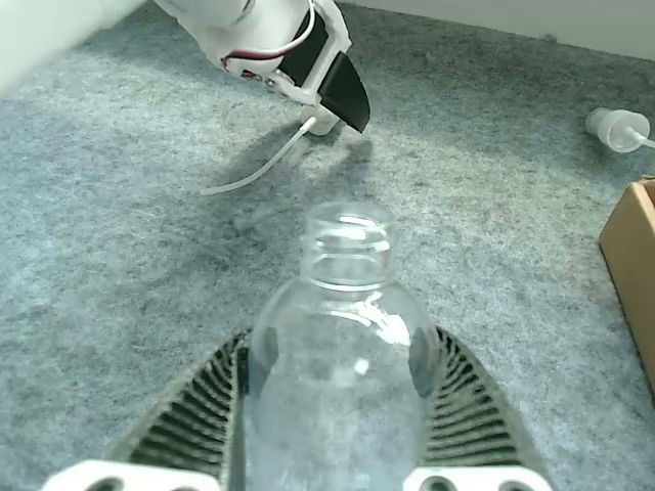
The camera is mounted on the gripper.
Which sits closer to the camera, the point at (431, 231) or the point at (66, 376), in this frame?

the point at (66, 376)

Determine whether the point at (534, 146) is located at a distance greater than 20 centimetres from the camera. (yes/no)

yes

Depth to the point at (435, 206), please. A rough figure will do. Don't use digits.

twenty-seven centimetres

